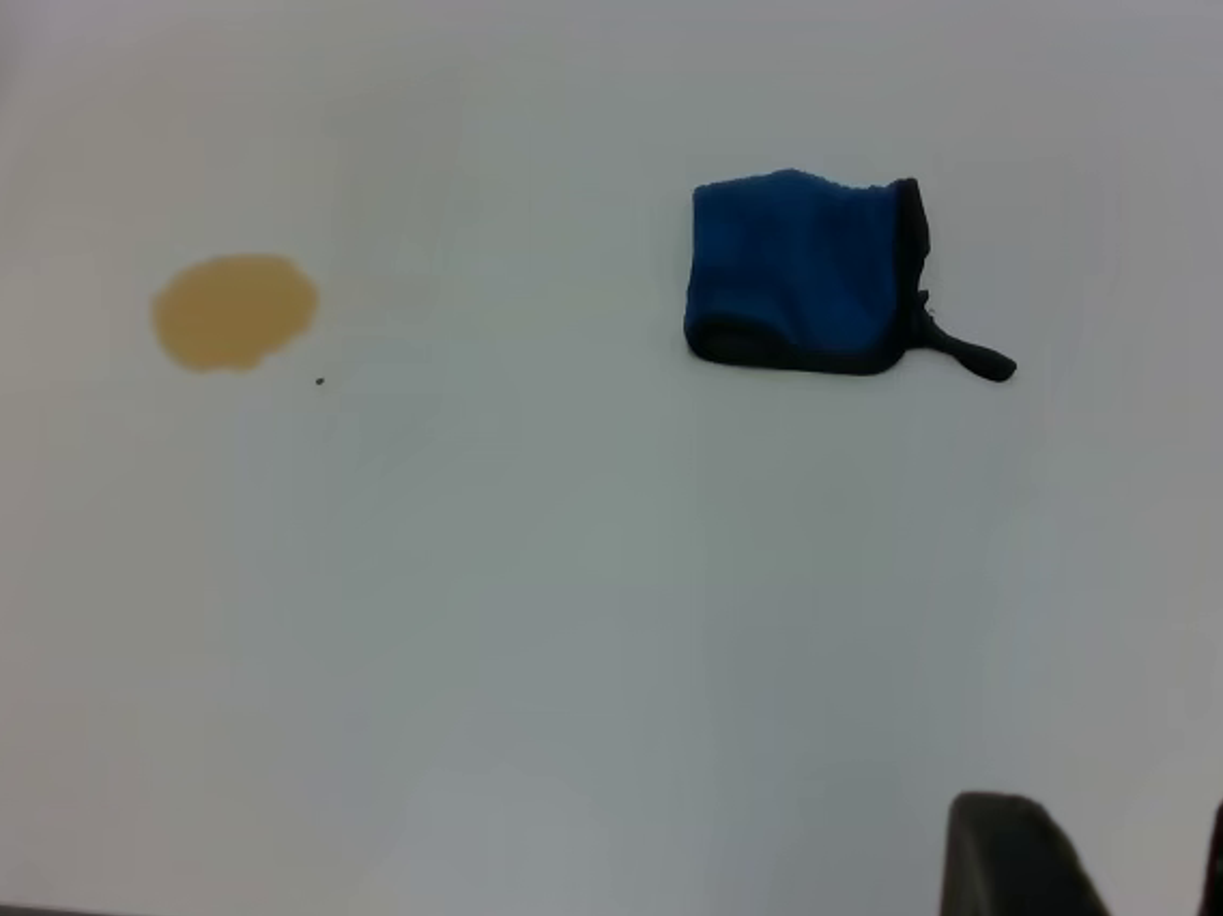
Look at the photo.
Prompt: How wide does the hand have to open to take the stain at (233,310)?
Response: I'd say 7.6 cm.

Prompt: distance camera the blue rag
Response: I'd estimate 61.2 cm.

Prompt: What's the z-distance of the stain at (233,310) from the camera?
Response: Close to 62.0 cm.

